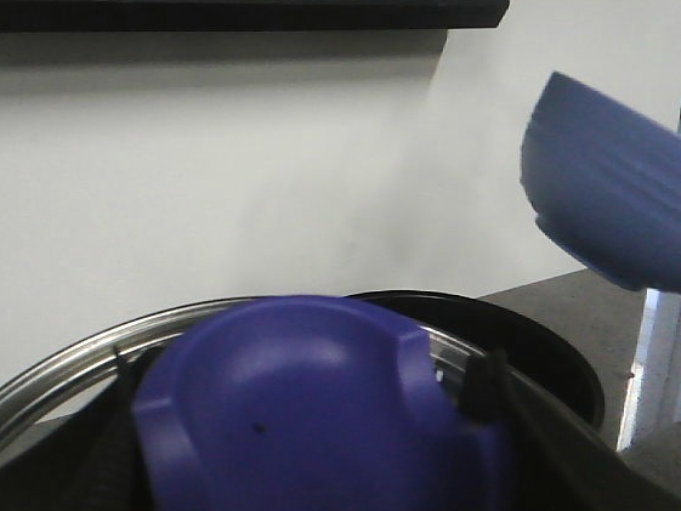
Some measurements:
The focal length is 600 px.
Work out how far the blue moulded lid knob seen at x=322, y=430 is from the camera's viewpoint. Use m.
0.097 m

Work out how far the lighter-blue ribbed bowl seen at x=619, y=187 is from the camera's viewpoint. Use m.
0.218 m

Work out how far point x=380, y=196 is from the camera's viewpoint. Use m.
0.579 m

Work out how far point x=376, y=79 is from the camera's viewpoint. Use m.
0.534 m

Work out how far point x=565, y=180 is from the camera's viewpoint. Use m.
0.235 m

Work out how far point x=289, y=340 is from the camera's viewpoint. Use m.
0.106 m

